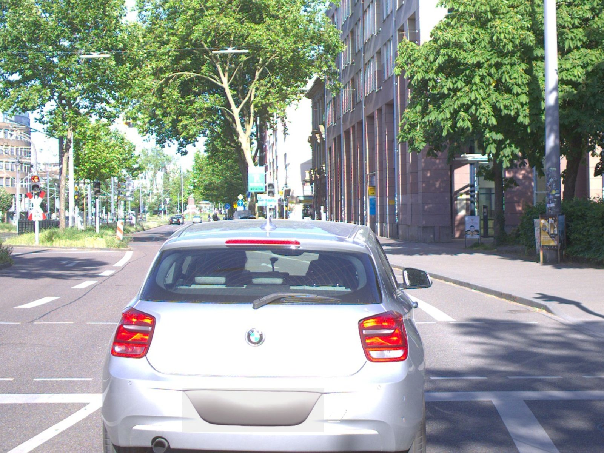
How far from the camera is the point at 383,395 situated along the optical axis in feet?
20.8

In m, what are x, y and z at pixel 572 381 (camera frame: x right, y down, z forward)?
(2.43, 1.38, 11.60)

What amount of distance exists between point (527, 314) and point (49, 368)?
8867mm

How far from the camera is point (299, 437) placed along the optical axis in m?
6.94

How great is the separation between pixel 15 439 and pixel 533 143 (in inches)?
1171

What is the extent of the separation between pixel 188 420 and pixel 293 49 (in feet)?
235

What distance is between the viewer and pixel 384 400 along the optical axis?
20.8 feet

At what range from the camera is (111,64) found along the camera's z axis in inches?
2301

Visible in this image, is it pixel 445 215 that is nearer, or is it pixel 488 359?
pixel 488 359

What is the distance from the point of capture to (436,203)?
57870 millimetres

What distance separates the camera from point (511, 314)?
19.2m

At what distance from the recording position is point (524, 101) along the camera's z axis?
115 ft

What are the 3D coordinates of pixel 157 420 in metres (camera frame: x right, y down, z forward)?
(-0.71, 0.95, 6.40)

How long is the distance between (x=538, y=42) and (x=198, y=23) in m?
45.0

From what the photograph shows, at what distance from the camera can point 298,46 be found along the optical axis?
75900mm

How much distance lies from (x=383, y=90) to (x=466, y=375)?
67385mm

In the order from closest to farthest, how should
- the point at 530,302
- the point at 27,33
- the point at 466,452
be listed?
the point at 466,452, the point at 530,302, the point at 27,33

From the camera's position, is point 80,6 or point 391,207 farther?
point 391,207

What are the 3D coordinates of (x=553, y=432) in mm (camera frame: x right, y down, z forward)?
(1729, 1407, 8855)

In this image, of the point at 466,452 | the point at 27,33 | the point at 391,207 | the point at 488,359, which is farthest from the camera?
the point at 391,207

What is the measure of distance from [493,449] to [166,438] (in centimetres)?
256

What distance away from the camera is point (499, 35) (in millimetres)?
35513

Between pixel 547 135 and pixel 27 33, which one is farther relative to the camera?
pixel 27 33
